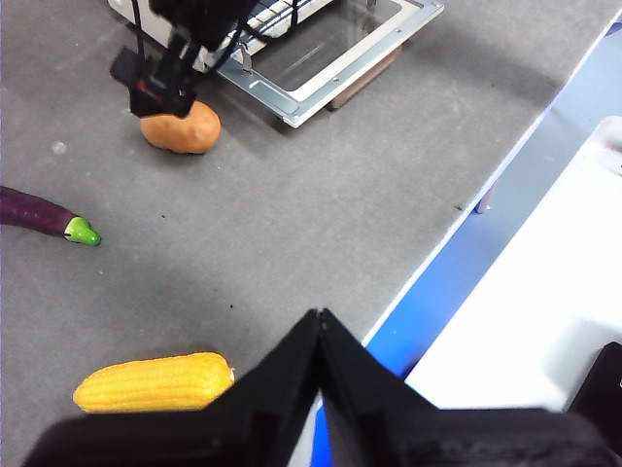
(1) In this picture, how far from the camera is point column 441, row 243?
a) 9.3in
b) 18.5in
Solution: b
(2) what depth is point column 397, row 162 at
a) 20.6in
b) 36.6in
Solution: a
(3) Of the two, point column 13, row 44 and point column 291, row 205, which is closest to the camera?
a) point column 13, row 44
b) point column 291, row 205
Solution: b
